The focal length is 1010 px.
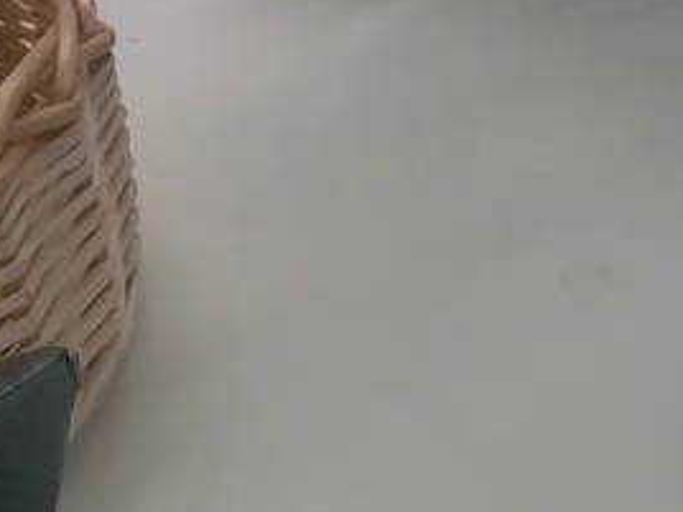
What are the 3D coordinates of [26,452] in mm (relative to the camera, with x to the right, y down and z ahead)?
(-27, 17, 85)

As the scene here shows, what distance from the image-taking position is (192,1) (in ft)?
1.568

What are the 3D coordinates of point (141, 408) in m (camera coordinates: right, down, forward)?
(-0.052, 0.040, 0.260)

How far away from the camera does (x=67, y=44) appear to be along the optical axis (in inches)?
7.90

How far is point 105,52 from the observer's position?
21.7cm

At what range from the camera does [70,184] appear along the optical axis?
0.661 feet

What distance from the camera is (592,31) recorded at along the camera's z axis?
452mm

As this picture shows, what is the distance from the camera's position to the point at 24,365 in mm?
92

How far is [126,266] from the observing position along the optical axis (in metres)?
0.245

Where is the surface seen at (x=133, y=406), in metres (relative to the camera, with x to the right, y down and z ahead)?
(-0.054, 0.040, 0.261)

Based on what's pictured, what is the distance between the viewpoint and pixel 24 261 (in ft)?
0.624

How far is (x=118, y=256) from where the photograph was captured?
0.235m
